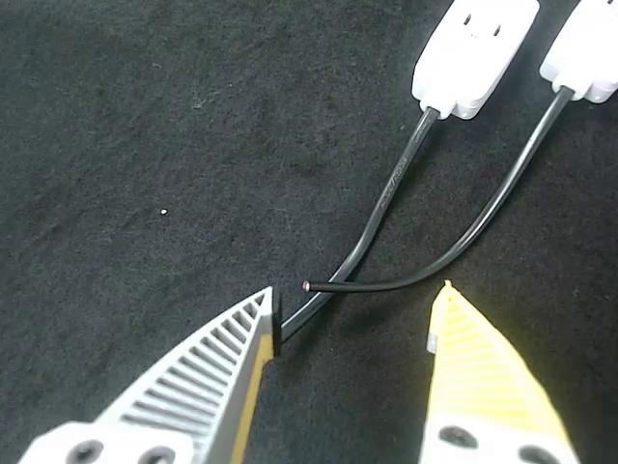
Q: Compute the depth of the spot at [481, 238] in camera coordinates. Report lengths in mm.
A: It's about 160 millimeters away.
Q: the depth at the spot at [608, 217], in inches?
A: Looks like 6.2 inches.
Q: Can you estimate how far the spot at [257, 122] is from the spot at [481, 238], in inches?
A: Around 3.9 inches.
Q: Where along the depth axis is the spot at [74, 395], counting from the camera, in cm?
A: About 16.4 centimeters.
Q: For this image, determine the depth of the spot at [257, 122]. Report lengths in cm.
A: Approximately 18.6 centimeters.
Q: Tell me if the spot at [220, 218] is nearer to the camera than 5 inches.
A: no
